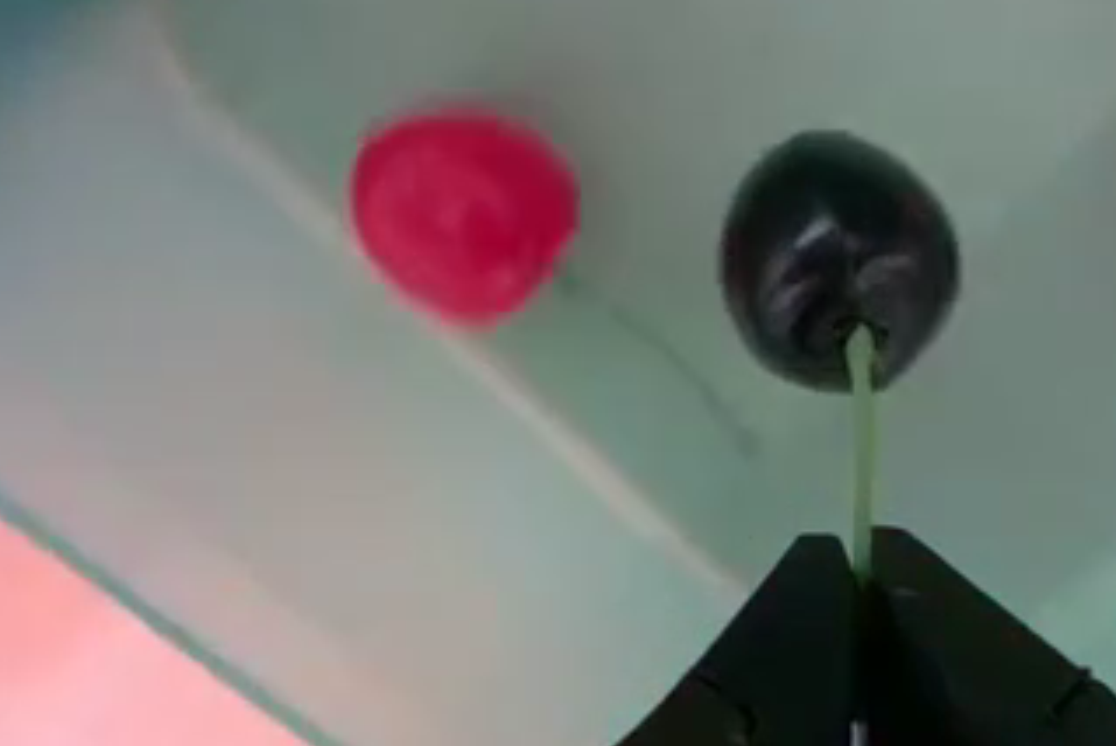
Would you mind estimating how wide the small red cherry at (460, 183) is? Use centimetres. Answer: around 2.5 centimetres
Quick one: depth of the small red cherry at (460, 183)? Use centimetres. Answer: around 12.4 centimetres
